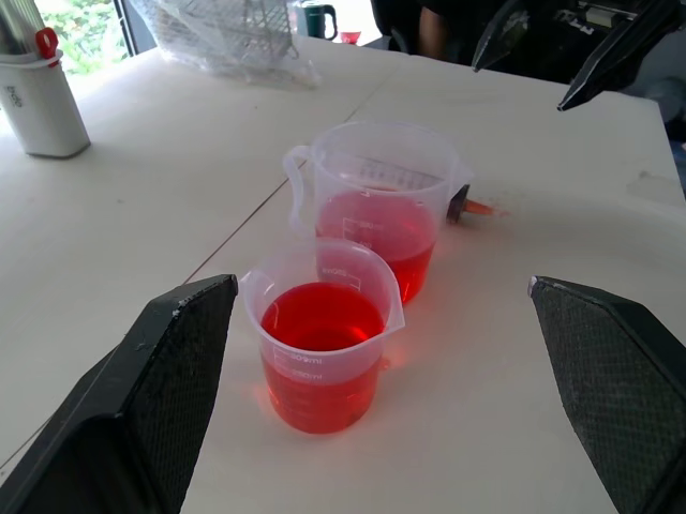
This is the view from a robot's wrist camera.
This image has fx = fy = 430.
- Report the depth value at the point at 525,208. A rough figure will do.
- Roughly 42 cm from the viewpoint.
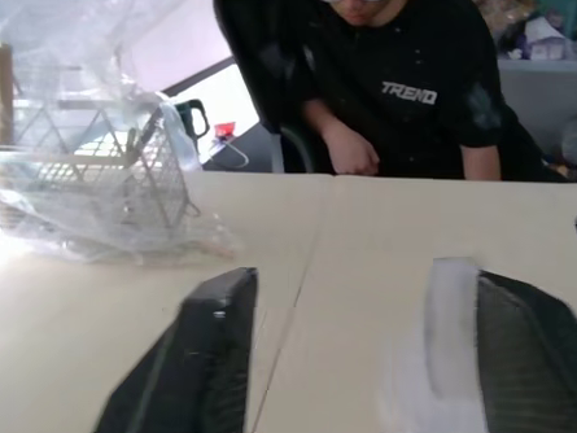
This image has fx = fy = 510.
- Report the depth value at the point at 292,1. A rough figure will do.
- Roughly 102 cm from the viewpoint.
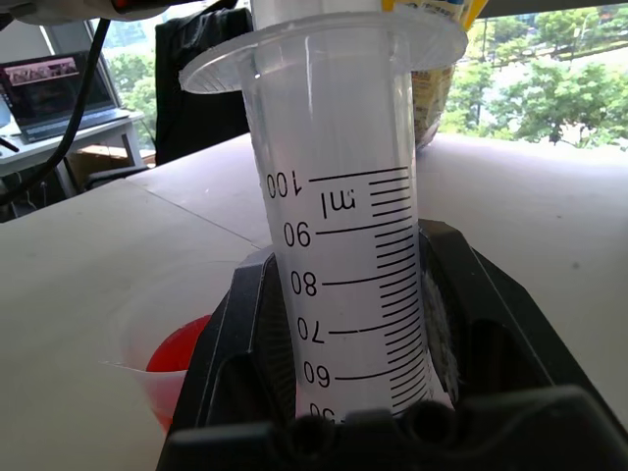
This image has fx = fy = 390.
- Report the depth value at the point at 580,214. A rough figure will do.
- Roughly 38 cm from the viewpoint.
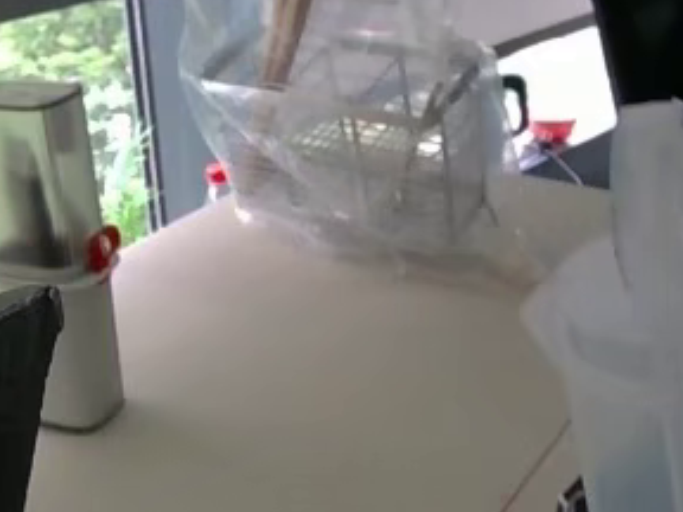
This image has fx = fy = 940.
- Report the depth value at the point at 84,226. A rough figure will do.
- Roughly 51 cm from the viewpoint.
